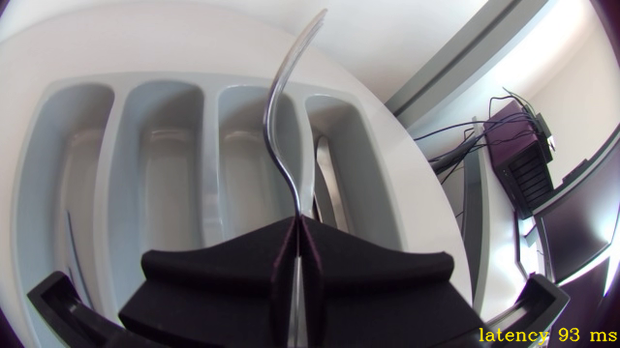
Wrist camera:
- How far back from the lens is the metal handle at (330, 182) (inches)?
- 8.0 inches
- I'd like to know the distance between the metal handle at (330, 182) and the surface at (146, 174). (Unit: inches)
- 6.3 inches
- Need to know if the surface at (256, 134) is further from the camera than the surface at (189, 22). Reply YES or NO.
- NO
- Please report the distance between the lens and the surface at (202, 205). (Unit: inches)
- 4.8 inches
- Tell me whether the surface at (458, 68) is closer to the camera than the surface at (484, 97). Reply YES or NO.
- YES
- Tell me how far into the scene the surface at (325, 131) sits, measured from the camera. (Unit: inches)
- 8.4 inches
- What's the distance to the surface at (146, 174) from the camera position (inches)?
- 5.5 inches
